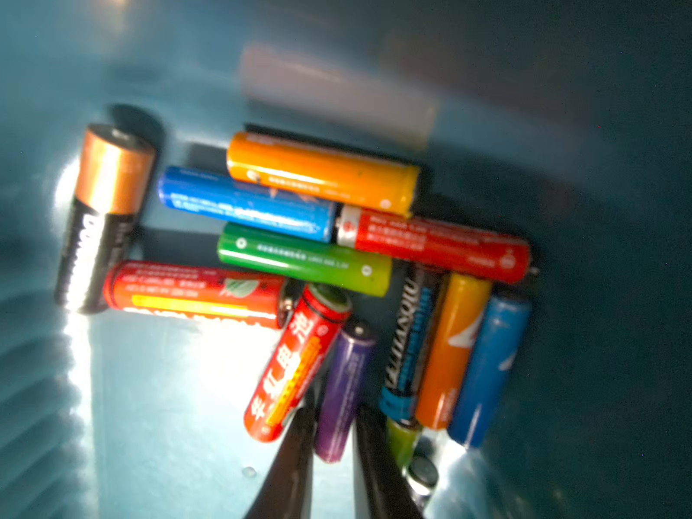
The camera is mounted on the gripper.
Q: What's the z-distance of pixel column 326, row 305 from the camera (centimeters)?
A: I'd say 6.8 cm.
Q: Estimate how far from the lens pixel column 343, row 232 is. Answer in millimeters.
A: Its depth is about 63 mm.
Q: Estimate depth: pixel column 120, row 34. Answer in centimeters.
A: That's 6.2 cm.
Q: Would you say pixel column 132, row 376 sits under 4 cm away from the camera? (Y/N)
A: N
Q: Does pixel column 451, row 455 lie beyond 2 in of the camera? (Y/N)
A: Y
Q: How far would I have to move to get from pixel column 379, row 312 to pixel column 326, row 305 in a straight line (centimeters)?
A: ~1.8 cm
